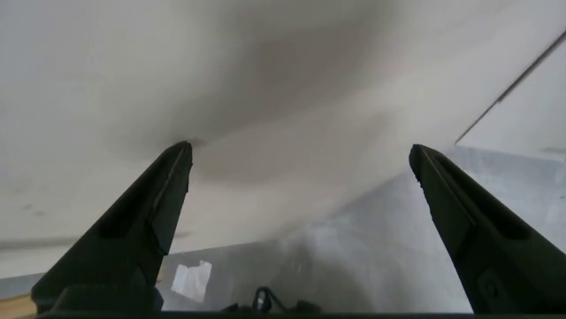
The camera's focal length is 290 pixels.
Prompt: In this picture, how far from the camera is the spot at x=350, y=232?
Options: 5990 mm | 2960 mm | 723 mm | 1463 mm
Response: 723 mm

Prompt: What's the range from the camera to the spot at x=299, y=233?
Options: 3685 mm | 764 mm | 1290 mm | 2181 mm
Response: 764 mm

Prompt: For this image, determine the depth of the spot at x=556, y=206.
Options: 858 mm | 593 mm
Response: 593 mm

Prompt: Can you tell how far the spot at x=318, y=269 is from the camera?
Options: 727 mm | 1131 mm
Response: 727 mm

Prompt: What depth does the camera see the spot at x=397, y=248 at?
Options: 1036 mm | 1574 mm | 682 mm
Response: 682 mm

